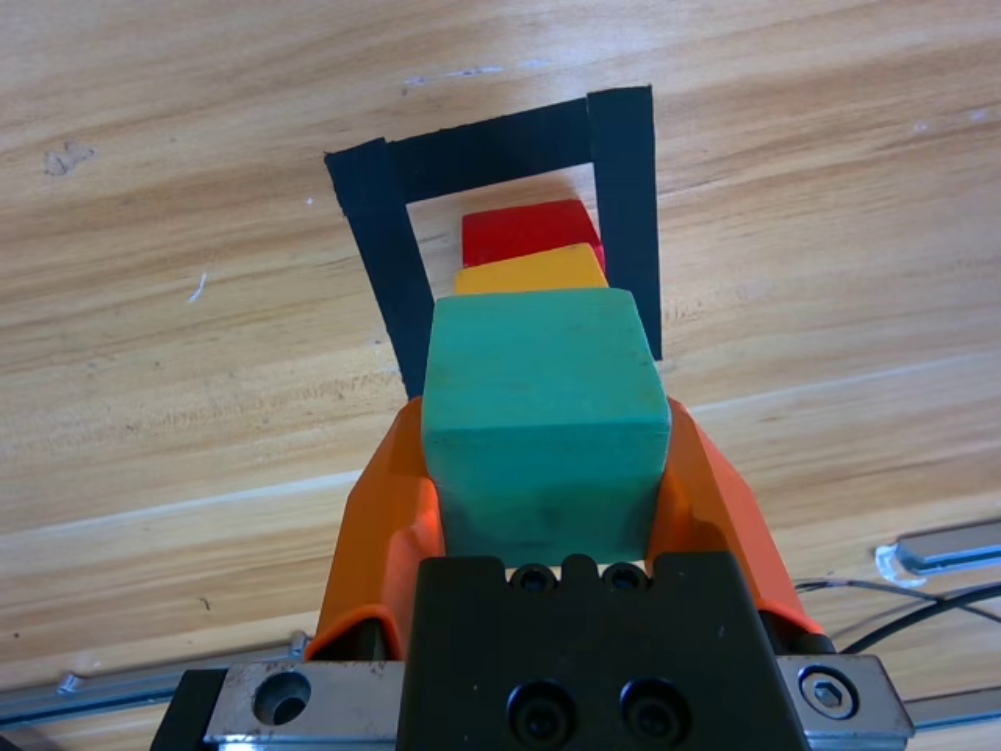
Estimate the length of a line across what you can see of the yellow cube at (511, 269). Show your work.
Real span ≈ 3.8 cm
Edge pixels: (459, 273), (598, 264)
Apparent span = √((598 − 459)² + (273 − 264)²) = 139 px
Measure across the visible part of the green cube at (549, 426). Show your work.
Real span ≈ 4.1 cm
Edge pixels: (422, 431), (669, 423)
Apparent span = √((669 − 422)² + (431 − 423)²) = 247 px
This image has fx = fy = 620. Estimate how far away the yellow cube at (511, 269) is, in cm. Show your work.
Depth = focal length × real span / apparent span = 620 × 3.8 / 139 = 16.9 cm
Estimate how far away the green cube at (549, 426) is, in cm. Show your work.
Depth = focal length × real span / apparent span = 620 × 4.1 / 247 = 10.3 cm
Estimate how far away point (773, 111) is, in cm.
19.2
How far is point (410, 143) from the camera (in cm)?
19.1
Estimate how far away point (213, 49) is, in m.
0.172
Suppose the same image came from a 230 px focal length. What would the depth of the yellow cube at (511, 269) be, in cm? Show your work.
Depth = focal length × real span / apparent span = 230 × 3.8 / 139 = 6.3 cm
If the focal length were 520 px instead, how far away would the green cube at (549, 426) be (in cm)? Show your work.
Depth = focal length × real span / apparent span = 520 × 4.1 / 247 = 8.6 cm
